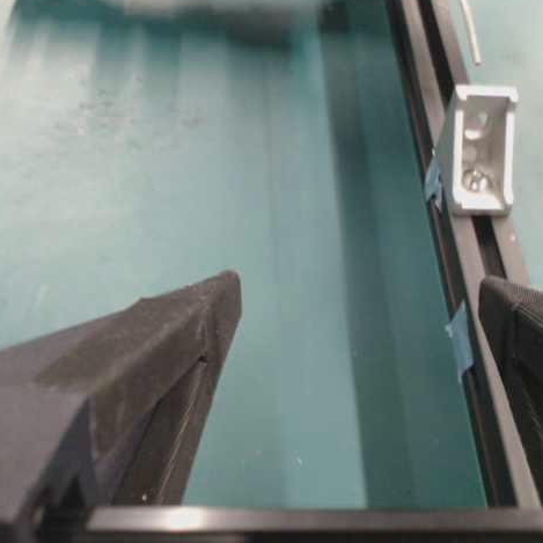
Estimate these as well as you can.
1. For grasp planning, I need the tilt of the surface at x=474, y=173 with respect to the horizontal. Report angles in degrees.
14
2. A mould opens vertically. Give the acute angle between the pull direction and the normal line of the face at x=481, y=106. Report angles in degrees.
86
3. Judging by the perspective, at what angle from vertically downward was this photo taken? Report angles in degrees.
39
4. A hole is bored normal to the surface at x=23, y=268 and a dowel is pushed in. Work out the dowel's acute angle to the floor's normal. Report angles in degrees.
0
